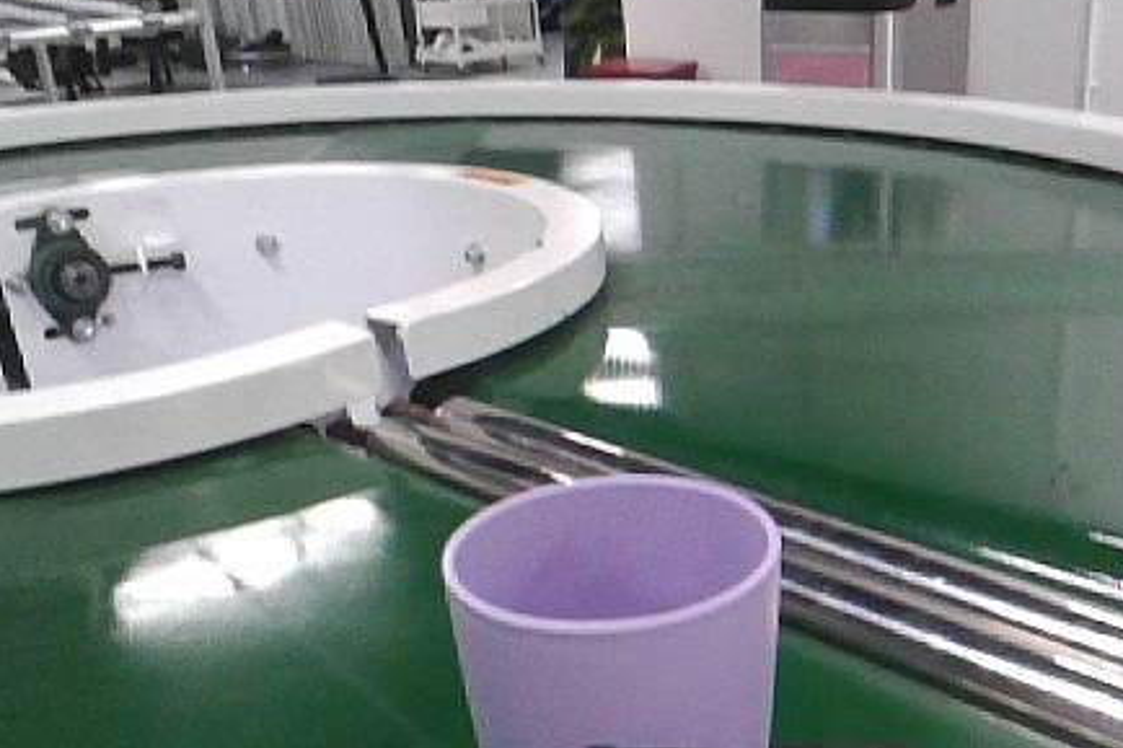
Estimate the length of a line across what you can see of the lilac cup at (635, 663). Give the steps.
Real span ≈ 7.0 cm
Endpoints: (469, 701), (777, 631)
Span in the image = √((777 - 469)² + (701 - 631)²) = 316 px
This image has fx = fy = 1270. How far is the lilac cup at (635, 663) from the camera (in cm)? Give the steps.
Depth = focal length · real span / span in the image = 1270 · 7.0 / 316 = 28.1 cm
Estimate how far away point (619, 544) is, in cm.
32.5
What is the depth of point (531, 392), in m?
0.679
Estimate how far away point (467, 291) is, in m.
0.715
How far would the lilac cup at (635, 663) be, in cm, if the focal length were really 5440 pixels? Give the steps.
Depth = focal length · real span / span in the image = 5440 · 7.0 / 316 = 120.5 cm
